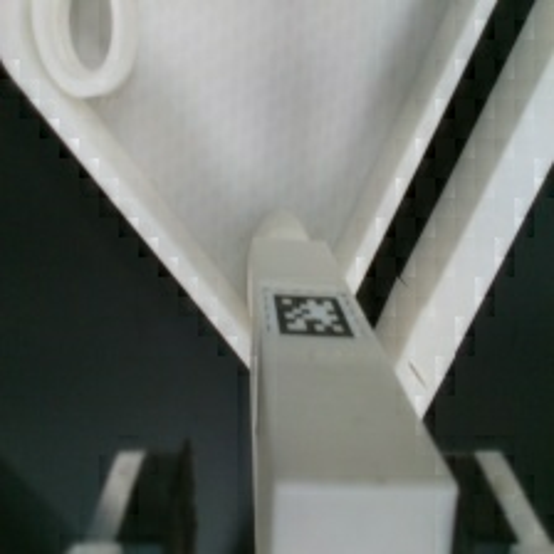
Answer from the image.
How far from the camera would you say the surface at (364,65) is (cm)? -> 18.9 centimetres
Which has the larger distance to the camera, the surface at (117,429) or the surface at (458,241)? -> the surface at (117,429)
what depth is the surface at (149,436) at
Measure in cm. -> 20.9 centimetres
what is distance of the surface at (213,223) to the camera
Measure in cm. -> 19.3 centimetres
